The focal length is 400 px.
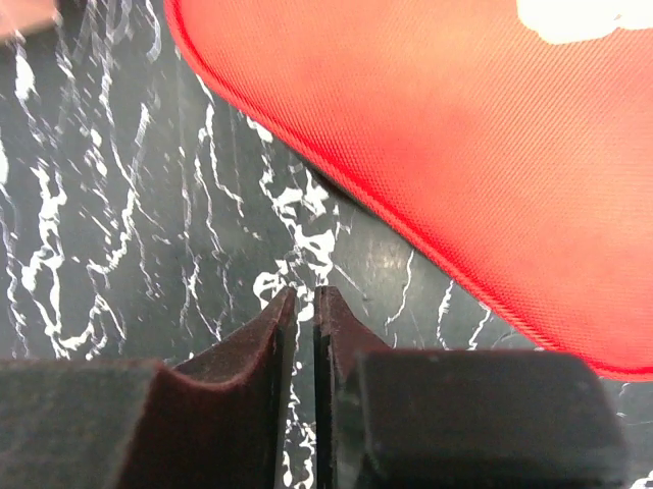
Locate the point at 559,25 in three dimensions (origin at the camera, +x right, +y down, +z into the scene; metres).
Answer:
(0.072, -0.069, 0.123)

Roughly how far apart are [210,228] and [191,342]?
3.85 inches

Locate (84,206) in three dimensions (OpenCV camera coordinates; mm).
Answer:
(-187, -32, 306)

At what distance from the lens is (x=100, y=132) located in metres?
0.286

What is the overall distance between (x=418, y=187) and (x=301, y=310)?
16.4 cm

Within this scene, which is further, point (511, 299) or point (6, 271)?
point (6, 271)

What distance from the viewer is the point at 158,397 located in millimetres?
41

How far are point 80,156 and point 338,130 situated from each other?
0.241 metres

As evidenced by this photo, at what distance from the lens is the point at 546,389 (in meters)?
0.031

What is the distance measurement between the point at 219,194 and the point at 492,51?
19.7 cm

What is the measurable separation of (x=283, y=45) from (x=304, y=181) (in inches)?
4.72

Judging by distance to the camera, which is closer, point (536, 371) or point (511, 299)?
point (536, 371)

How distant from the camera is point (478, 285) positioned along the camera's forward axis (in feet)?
0.497

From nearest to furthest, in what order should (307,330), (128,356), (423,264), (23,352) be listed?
(423,264), (307,330), (128,356), (23,352)

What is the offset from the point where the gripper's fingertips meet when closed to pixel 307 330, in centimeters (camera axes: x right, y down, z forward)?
(-0.6, 4.2, 14.0)

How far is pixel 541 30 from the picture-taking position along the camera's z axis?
0.124 metres

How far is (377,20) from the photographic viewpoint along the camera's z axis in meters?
0.136

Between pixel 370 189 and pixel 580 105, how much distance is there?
0.073m

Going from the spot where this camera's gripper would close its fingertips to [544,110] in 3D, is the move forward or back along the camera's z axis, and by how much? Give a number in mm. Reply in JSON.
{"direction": "back", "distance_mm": 19}

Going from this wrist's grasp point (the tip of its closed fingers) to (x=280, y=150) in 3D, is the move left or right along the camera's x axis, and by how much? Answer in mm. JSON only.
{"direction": "left", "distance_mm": 22}

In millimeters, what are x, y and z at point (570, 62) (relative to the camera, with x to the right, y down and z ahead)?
(77, -58, 125)

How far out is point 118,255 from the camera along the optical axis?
311 mm

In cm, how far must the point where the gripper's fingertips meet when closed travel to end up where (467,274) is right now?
6.1

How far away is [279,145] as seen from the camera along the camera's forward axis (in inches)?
10.18

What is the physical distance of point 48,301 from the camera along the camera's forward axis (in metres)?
0.342

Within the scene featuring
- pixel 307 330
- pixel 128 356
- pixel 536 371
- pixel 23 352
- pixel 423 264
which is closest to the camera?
pixel 536 371

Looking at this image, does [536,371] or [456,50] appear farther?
[456,50]
